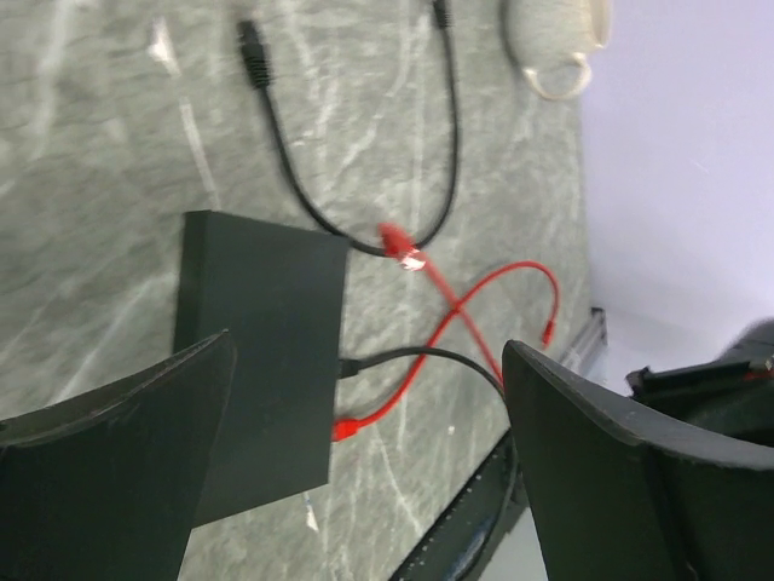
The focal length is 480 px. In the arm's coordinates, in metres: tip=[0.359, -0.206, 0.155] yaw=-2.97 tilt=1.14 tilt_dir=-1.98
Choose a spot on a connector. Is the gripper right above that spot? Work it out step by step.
Connector: pixel (254, 51)
Where the gripper would land: (164, 323)
Gap right in the image ~ 0.045 m
Gap up in the image ~ 0.152 m
Image right, in the arm's axes = (cos(yaw), sin(yaw)) = (cos(-2.97), sin(-2.97)) = (-0.985, -0.171)
Image up, in the arm's axes = (-sin(yaw), cos(yaw)) = (0.171, -0.985)
Move = gap right * image right + gap up * image up = 0.045 * (-0.985, -0.171) + 0.152 * (0.171, -0.985) = (-0.018, -0.157) m
Target = tip + move = (0.359, -0.206) + (-0.018, -0.157) = (0.341, -0.363) m
Distance to move = sqrt((-0.018)**2 + (-0.157)**2) = 0.158 m
Lined up (within 0.02 m)? 0.158 >= 0.02, so no
